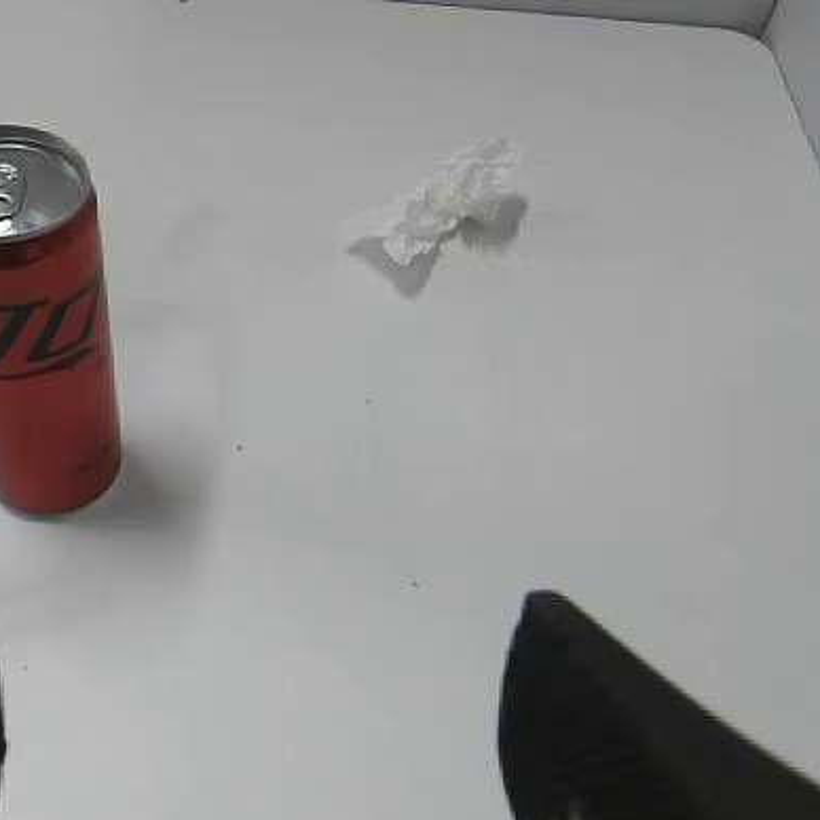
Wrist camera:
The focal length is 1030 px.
Is the gripper going to be short of the can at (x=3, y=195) even after moving 12 inches in the direction it points?
Answer: no
What lateral and vertical jog brings the TCP onto the line toward the can?
Answer: For a straight-on approach to the can, shift the end effector 2.7 inches left and 0.8 inches up.
